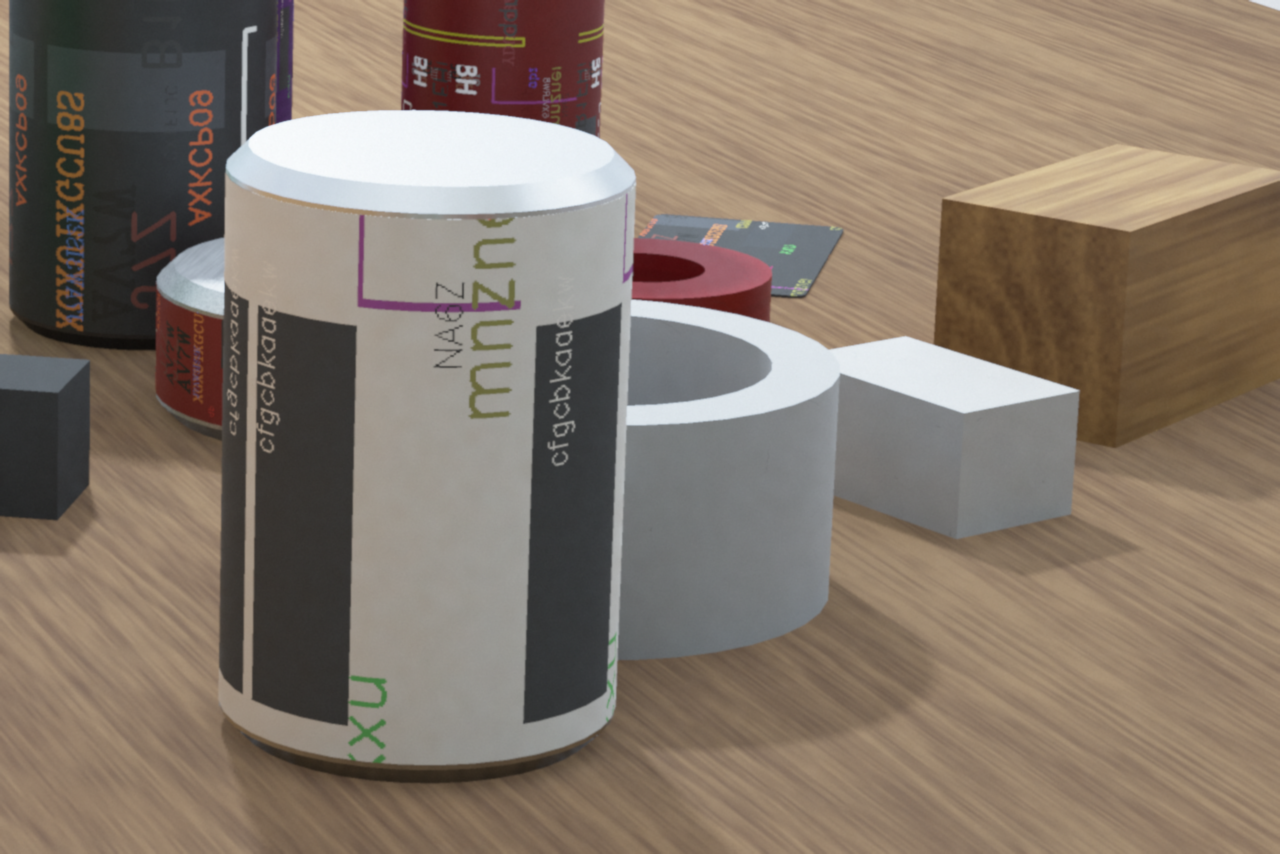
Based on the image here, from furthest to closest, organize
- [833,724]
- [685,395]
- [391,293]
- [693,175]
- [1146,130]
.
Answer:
[1146,130] > [693,175] > [685,395] > [833,724] > [391,293]

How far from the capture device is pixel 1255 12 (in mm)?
1615

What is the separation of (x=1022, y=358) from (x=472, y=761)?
288mm

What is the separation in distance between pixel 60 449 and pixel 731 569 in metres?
0.160

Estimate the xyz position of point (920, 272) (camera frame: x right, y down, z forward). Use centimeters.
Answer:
(7.6, -4.2, 118.9)

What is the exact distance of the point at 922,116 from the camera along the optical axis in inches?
55.11

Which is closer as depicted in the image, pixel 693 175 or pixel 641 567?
pixel 641 567

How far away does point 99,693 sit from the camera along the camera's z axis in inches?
32.58

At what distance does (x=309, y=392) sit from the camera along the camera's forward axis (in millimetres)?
768

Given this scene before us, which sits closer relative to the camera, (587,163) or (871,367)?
(587,163)

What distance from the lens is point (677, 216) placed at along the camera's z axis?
124.1 cm

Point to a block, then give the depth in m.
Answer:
[951,439], 0.944 m

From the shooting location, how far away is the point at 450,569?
0.772 meters

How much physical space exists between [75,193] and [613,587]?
1.005 feet

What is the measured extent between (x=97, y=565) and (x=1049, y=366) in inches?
9.71

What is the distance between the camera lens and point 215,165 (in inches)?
41.99

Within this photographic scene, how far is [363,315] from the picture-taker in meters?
0.761

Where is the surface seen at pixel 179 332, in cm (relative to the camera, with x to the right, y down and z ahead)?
(-10.5, -2.2, 99.9)
